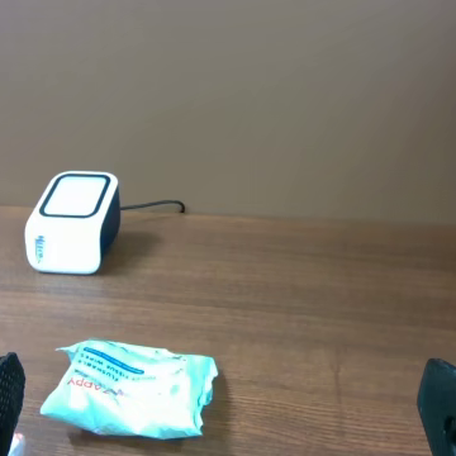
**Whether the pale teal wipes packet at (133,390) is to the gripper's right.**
No

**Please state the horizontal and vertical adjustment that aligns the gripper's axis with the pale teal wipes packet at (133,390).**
Left by 6.3 cm, down by 15.3 cm

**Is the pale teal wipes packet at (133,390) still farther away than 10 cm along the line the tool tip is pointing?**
Yes

